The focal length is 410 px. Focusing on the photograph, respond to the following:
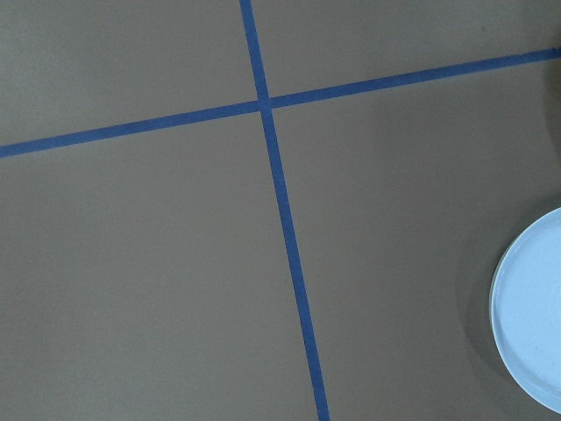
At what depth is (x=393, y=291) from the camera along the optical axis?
1.166ft

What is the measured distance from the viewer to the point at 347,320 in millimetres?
355

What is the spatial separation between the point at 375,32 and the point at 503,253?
0.735 ft

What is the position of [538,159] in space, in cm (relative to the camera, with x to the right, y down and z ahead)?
(22.8, -4.8, 36.0)

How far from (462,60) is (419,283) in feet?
0.659

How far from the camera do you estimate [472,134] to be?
359 mm

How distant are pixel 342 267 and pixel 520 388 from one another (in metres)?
0.190

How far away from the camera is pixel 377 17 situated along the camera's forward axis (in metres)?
0.359

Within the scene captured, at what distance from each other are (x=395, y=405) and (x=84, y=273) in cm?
29.2

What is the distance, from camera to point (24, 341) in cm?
34.9

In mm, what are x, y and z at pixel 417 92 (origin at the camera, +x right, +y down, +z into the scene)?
(120, -106, 359)

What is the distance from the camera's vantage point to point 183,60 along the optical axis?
1.166ft

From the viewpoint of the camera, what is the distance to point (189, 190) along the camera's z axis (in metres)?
0.354

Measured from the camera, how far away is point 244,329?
1.157ft

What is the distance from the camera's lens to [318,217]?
355 millimetres

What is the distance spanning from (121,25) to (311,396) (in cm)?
36.1

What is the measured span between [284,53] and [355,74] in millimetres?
65

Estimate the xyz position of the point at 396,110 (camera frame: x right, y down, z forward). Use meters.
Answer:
(0.102, -0.090, 0.358)
